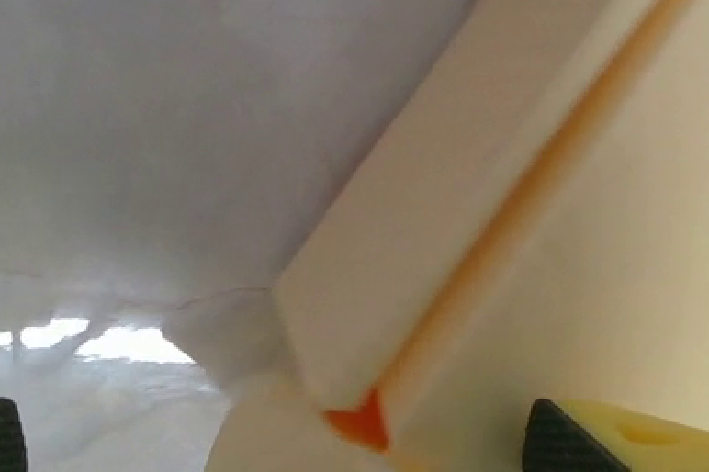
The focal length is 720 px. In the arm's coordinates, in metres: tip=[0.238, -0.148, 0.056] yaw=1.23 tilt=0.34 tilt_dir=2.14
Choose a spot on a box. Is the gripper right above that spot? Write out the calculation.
Box: pixel (608, 146)
Spot straight below the gripper: (223, 316)
Gap right in the picture: about 0.043 m
Gap up in the picture: about 0.038 m
Picture right, in the arm's axes = (cos(yaw), sin(yaw)) = (cos(1.23), sin(1.23)) = (0.334, 0.942)
Picture up, in the arm's axes = (-sin(yaw), cos(yaw)) = (-0.942, 0.334)
Move = gap right * picture right + gap up * picture up = 0.043 * (0.334, 0.942) + 0.038 * (-0.942, 0.334) = (-0.021, 0.053) m
Goal = tip + move = (0.238, -0.148) + (-0.021, 0.053) = (0.217, -0.095) m
Length of the move = sqrt((-0.021)^2 + 0.053^2) = 0.057 m
Lined up (within 0.02 m)? 0.057 >= 0.02, so no
